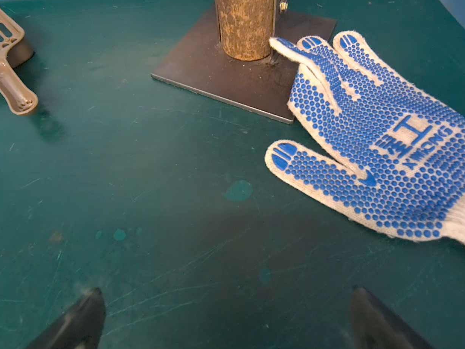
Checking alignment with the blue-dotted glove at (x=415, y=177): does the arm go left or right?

Right.

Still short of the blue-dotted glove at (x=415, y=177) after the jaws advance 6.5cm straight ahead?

Yes.

